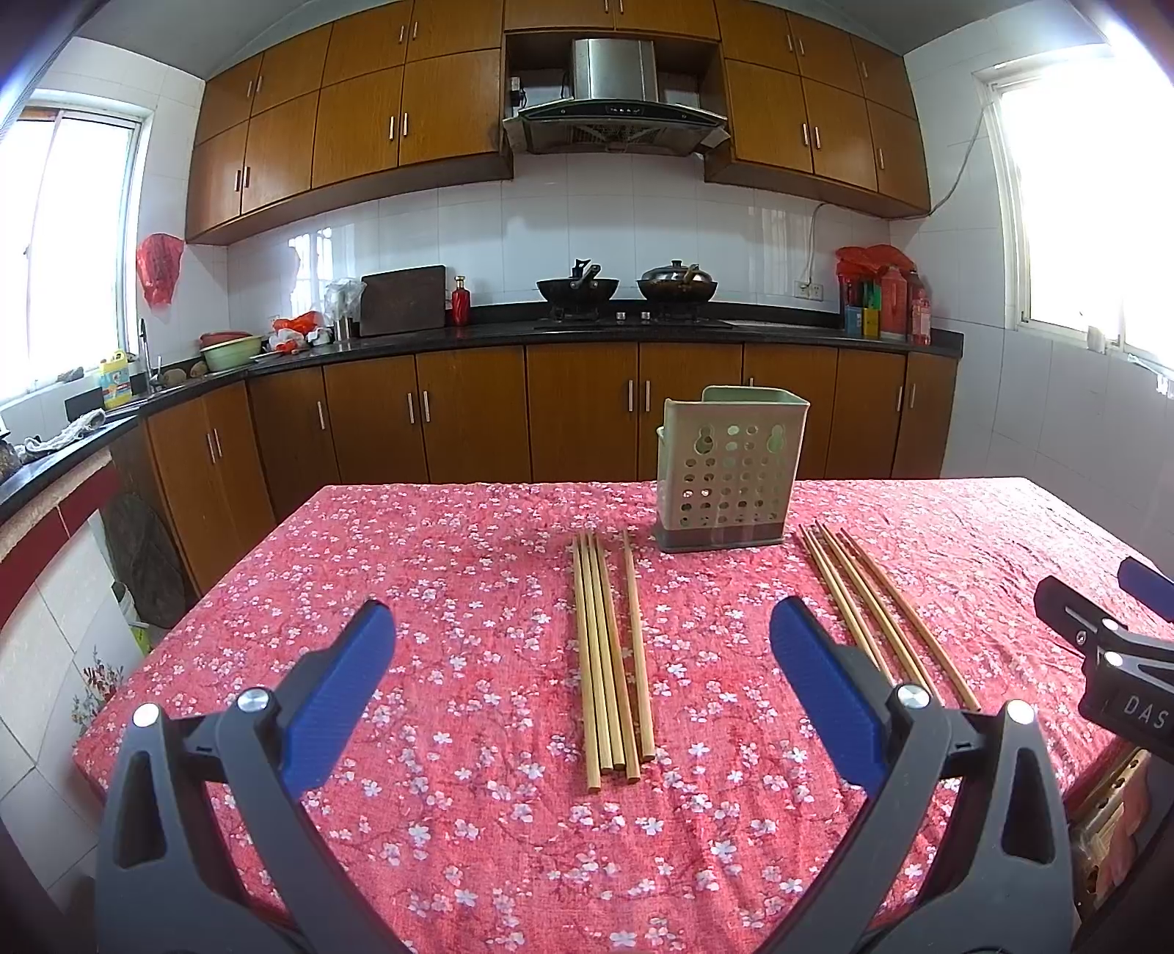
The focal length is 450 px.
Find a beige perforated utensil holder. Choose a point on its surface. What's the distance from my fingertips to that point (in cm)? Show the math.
Where the fingertips would meet: pixel (584, 597), depth ≈ 13.1 cm
Beige perforated utensil holder: pixel (727, 448), depth ≈ 36.8 cm
Forward = object depth - fingertip depth = 36.8 - 13.1 = 23.7 cm
Right of the fingertips ≈ 12.0 cm
Down from the fingertips ≈ -6.1 cm
Total distance = √(forward² + right² + down²) = √(23.7² + 12.0² + (-6.1)²) = 27.3 cm
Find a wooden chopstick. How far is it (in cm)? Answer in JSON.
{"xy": [580, 594], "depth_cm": 34.2}
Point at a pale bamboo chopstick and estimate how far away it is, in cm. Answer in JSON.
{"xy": [601, 555], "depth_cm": 39.5}
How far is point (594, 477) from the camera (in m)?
1.587
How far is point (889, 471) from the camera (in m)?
1.648
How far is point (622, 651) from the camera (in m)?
0.287
